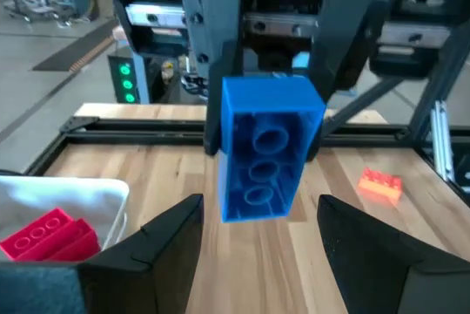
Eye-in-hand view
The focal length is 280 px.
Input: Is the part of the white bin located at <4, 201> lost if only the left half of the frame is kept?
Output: no
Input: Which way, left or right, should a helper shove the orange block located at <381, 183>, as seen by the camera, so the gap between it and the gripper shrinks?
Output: left
